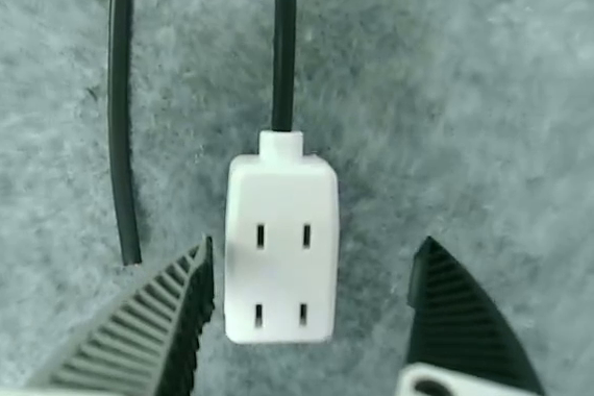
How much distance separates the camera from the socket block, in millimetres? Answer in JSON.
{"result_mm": 121}

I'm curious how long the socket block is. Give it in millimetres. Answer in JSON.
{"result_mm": 56}

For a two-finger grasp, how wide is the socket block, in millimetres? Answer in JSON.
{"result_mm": 29}

